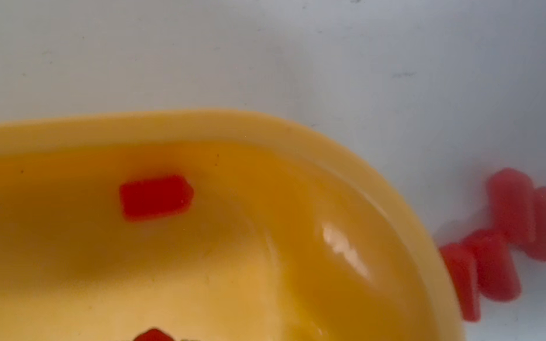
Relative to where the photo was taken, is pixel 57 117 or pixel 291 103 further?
pixel 291 103

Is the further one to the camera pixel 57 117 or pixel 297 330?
pixel 297 330

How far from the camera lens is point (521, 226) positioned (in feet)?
0.563

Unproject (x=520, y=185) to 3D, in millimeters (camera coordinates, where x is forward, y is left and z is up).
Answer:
(171, -82, -4)

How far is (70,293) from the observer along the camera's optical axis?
122 millimetres

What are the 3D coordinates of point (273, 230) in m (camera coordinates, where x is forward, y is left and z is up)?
(0.142, 0.002, -0.019)

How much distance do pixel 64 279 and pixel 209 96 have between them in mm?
76

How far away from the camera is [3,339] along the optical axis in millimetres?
115

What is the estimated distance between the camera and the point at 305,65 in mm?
145

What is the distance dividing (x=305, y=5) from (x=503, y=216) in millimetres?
101

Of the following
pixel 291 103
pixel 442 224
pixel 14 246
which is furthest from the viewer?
pixel 442 224

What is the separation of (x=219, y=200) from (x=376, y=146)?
0.060m

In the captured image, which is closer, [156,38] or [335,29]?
[156,38]

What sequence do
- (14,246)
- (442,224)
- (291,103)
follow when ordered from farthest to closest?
(442,224) > (291,103) > (14,246)

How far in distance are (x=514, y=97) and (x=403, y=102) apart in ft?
0.137

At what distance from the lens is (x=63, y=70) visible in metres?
0.116

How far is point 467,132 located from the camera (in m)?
0.168

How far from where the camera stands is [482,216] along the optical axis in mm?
172

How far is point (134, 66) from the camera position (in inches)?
4.91

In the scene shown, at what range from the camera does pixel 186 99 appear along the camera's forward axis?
0.431ft

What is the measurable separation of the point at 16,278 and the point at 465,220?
0.160 m

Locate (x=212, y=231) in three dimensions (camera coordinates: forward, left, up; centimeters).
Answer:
(13.6, 2.2, -1.9)

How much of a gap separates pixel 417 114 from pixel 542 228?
0.058m
